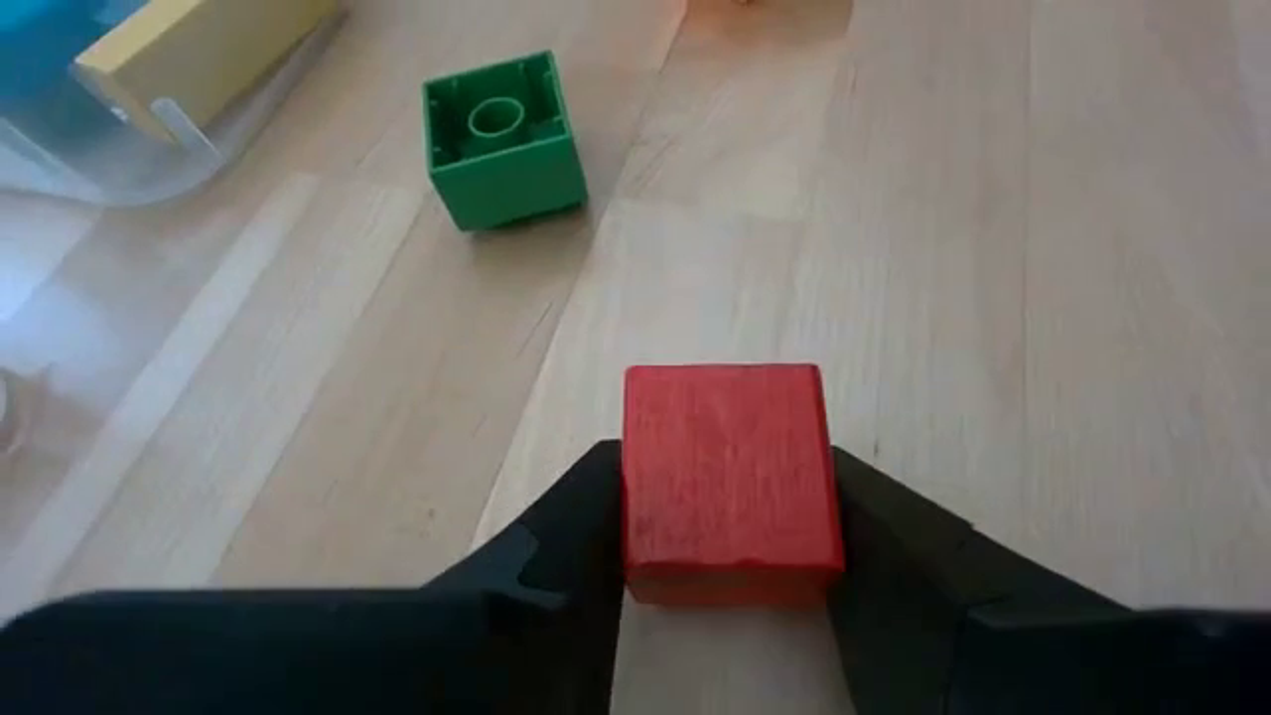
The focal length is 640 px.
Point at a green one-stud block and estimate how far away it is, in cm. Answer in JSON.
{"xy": [501, 140], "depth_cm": 14.2}
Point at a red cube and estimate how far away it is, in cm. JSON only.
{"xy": [725, 477], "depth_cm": 8.8}
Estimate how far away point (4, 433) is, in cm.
14.4
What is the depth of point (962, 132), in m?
0.154
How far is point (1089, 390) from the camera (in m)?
0.119
